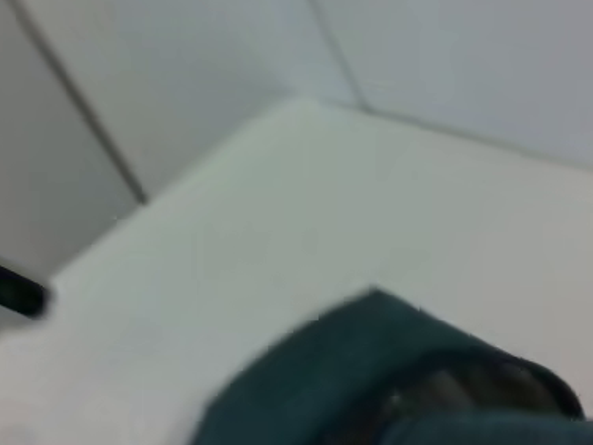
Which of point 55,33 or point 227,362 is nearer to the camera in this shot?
point 227,362

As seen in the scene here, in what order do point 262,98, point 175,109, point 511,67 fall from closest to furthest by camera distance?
1. point 511,67
2. point 262,98
3. point 175,109

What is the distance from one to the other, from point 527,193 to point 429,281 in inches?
3.54

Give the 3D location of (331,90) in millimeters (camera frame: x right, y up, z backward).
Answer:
(28, 105, -764)

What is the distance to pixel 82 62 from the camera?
122.9 centimetres

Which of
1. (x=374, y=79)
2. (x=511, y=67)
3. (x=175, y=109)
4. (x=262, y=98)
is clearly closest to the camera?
(x=511, y=67)

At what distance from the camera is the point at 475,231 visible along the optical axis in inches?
25.13

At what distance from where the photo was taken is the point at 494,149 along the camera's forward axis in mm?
683

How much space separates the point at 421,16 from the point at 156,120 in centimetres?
59.1

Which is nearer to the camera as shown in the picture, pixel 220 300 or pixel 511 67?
pixel 511 67

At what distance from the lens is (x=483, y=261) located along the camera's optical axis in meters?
0.611

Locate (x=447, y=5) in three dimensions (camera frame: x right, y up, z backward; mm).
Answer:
(90, 131, -583)

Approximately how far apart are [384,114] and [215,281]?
0.186 meters

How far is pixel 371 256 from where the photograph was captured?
2.182ft

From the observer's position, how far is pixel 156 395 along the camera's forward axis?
2.129ft

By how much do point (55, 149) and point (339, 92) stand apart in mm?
780

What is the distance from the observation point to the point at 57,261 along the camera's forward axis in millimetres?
1502

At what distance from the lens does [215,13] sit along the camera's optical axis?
2.663 ft

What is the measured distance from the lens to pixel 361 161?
76.6 cm

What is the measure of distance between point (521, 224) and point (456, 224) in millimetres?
46

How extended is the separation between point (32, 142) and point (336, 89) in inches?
30.84

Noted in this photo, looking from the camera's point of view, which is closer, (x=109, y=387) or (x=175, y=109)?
(x=109, y=387)

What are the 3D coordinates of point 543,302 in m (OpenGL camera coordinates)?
(0.140, -0.045, -0.561)
